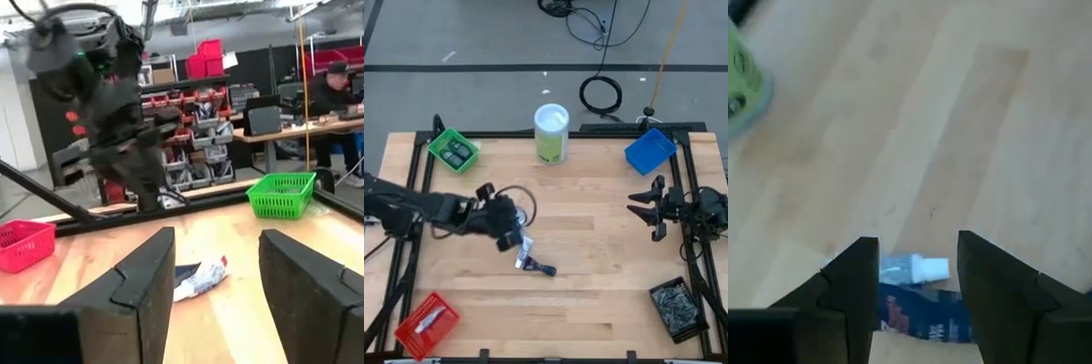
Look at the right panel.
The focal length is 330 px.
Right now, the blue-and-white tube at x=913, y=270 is 14.0 cm from the gripper tips.
